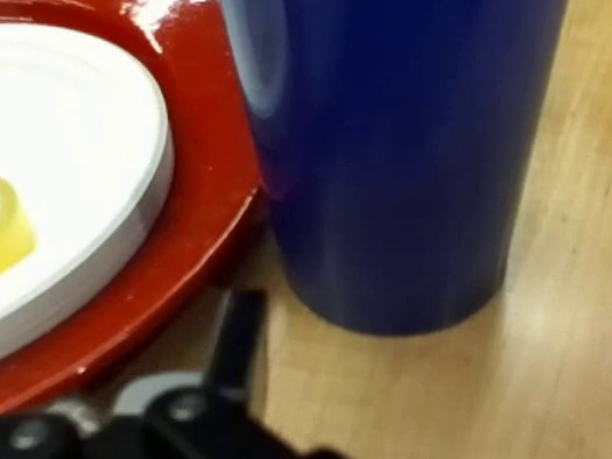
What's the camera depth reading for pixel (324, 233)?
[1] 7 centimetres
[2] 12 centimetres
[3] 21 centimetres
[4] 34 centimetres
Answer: [3] 21 centimetres
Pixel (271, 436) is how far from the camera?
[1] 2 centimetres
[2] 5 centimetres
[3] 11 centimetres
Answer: [3] 11 centimetres
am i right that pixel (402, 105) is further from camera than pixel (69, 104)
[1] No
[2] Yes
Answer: [1] No
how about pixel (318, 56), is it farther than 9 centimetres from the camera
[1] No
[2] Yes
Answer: [2] Yes
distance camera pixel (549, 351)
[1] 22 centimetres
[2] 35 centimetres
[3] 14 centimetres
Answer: [1] 22 centimetres
